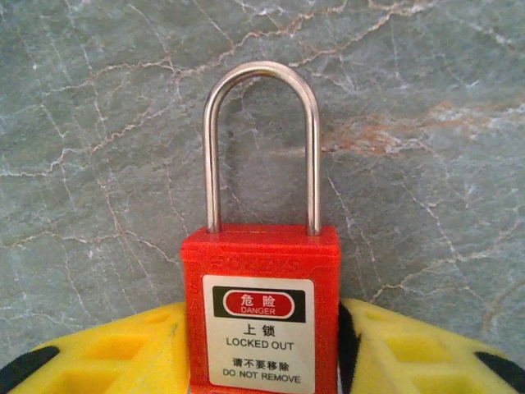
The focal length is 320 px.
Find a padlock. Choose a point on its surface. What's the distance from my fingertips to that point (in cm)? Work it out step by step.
Where the fingertips would meet: pixel (262, 317), depth ≈ 9.4 cm
Padlock: pixel (261, 282), depth ≈ 7.6 cm
Forward = object depth - fingertip depth = 7.6 - 9.4 = -1.8 cm
Right of the fingertips ≈ -0.1 cm
Down from the fingertips ≈ -1.5 cm
Distance = √(forward² + right² + down²) = √((-1.8)² + (-0.1)² + (-1.5)²) = 2.3 cm
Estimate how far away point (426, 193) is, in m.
0.085
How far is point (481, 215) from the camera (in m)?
0.083
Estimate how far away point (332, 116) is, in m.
0.087
